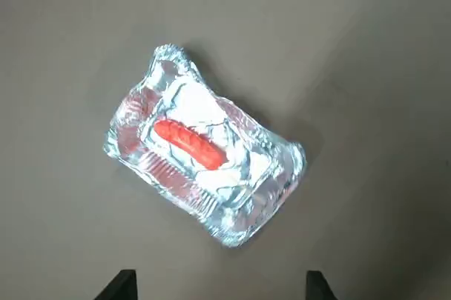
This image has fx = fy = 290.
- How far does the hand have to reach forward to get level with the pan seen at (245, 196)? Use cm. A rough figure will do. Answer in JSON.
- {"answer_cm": 24}
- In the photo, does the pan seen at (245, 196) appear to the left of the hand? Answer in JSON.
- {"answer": false}
